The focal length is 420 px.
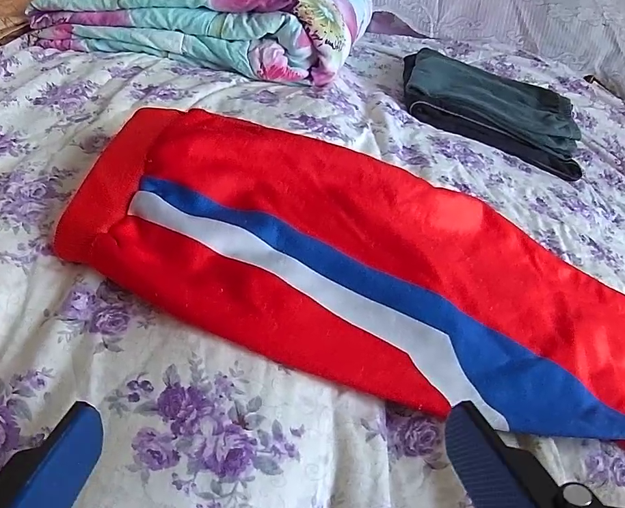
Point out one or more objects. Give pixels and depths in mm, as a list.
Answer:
- folded floral quilt (208, 13): 430 mm

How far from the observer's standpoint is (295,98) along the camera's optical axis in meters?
0.406

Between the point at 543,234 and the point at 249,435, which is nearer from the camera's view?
the point at 249,435

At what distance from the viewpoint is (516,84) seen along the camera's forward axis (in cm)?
56.1

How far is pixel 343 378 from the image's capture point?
0.175 m

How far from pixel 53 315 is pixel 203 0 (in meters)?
0.410

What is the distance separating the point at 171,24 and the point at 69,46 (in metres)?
0.156

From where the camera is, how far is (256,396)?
0.508 ft

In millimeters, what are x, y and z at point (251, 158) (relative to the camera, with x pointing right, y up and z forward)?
(-34, 56, 237)

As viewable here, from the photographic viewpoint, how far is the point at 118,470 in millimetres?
117

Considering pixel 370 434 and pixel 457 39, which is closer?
pixel 370 434

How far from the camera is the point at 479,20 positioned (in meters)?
0.698

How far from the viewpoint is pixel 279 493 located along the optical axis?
131 mm

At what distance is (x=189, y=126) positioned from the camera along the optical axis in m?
0.238

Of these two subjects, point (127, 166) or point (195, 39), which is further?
point (195, 39)

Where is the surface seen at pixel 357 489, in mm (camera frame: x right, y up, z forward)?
(20, -91, 145)

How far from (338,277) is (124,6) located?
457mm

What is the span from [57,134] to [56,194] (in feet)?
0.288
